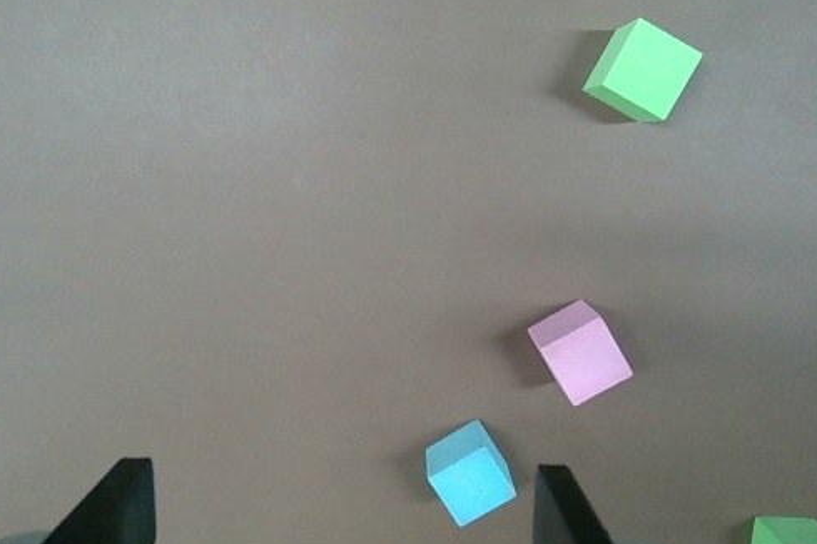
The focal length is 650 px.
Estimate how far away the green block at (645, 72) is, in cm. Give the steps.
Physical span ≈ 7.1 cm
Edges: (606, 50), (681, 93)
Span in pixels = √((681 - 606)² + (93 - 50)²) = 86 px
Depth = focal length · physical span / span in pixels = 650 · 7.1 / 86 = 53.7 cm
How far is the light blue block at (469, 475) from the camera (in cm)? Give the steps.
Physical span ≈ 7.9 cm
Edges: (446, 436), (491, 511)
Span in pixels = √((491 - 446)² + (511 - 436)²) = 87 px
Depth = focal length · physical span / span in pixels = 650 · 7.9 / 87 = 59.0 cm
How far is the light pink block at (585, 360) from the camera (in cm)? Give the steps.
Physical span ≈ 7.8 cm
Edges: (558, 313), (602, 389)
Span in pixels = √((602 - 558)² + (389 - 313)²) = 88 px
Depth = focal length · physical span / span in pixels = 650 · 7.8 / 88 = 57.6 cm
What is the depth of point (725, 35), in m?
0.575
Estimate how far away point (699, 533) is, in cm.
65.7
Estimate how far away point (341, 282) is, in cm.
62.0
